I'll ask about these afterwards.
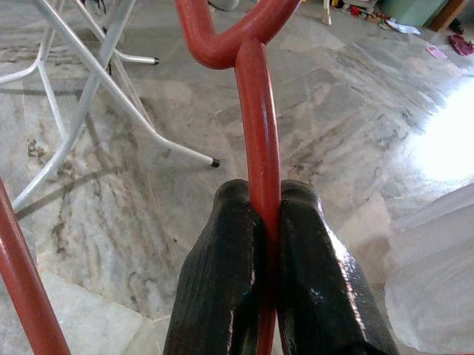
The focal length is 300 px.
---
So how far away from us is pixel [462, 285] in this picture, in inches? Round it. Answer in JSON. {"value_in": 26}
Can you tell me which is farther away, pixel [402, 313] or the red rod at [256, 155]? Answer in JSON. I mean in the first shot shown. {"value": "pixel [402, 313]"}
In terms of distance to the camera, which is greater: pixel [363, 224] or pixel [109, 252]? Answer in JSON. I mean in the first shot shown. {"value": "pixel [363, 224]"}
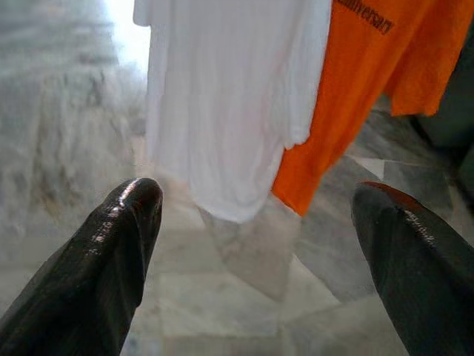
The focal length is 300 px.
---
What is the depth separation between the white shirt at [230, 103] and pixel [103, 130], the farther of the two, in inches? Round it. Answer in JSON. {"value_in": 18}
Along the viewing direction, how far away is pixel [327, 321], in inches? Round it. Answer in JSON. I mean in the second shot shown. {"value_in": 30}
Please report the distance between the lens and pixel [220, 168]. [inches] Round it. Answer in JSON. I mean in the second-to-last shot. {"value_in": 40}
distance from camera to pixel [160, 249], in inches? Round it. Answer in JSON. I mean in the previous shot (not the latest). {"value_in": 33}
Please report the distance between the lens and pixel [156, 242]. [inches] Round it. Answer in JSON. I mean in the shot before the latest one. {"value_in": 33}
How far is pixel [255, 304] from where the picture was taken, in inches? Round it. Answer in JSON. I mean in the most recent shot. {"value_in": 30}
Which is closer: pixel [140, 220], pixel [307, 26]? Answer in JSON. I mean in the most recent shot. {"value": "pixel [140, 220]"}
